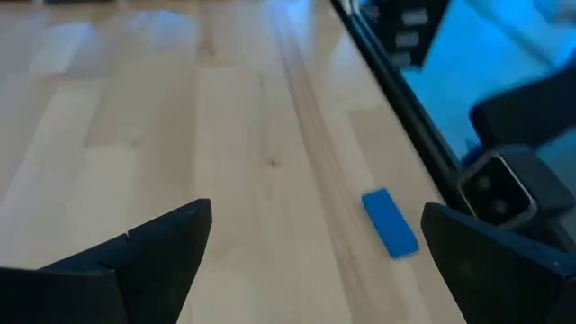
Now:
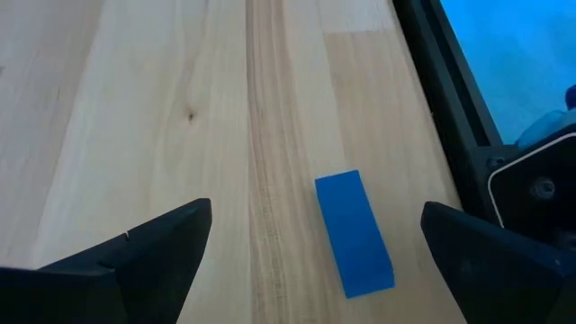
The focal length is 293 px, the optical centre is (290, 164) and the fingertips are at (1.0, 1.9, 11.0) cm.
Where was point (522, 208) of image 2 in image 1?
[478, 197]
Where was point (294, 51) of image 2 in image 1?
[330, 123]
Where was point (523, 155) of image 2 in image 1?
[473, 169]
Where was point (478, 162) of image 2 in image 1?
[451, 180]
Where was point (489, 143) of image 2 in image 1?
[455, 169]
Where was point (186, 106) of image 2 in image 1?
[269, 158]
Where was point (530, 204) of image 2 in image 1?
[481, 195]
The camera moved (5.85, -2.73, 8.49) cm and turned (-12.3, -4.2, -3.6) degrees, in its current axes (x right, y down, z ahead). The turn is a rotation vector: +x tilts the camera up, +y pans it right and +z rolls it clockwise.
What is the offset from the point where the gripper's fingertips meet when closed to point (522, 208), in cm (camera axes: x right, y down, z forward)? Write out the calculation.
Same point in image 1: (478, 197)
Lens distortion: small
Corrected for the turn = (478, 197) rotated by (12.3, 4.2, 3.6) degrees = (508, 147)
Shift in y = 147 − 208 = -61 px
Pixels from centre = 147 − 164 = -17 px
Depth = (focal length × move down − pixels from centre × move ahead) / shift = (293 × (-2.73) − (-17) × 8.49) / (-61) = (-799.89 − (-144.33)) / (-61) = -655.56 / (-61) = 10.7 cm
Right of the camera = (x − centre x) × depth / focal length = (522 − 290) × 10.7 / 293 = 8.5 cm
Down from the camera = (y − centre y) × depth / focal length = (208 − 164) × 10.7 / 293 = 1.6 cm
Offset = (right, down, depth) − fingertips = (8.5, 1.6, 10.7) − (1.0, 1.9, 11.0) = (7.5, -0.3, -0.3) cm
Between the fingers? no
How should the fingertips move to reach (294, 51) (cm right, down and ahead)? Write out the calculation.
Same point in image 1: (330, 123)
Lens distortion: small
Corrected for the turn = (330, 123) rotated by (12.3, 4.2, 3.6) degrees = (360, 58)
Shift in x = 360 − 294 = 66 px
Pixels from centre = 360 − 290 = 70 px
Depth = (focal length × move right − pixels from centre × move ahead) / shift = (293 × 5.85 − 70 × 8.49) / 66 = (1714.05 − 594.3) / 66 = 1119.75 / 66 = 17.0 cm
Right of the camera = (x − centre x) × depth / focal length = (294 − 290) × 17.0 / 293 = 0.2 cm
Down from the camera = (y − centre y) × depth / focal length = (51 − 164) × 17.0 / 293 = -6.6 cm
Offset = (right, down, depth) − fingertips = (0.2, -6.6, 17.0) − (1.0, 1.9, 11.0) = (-0.8, -8.5, 6.0) cm
Between the fingers? no
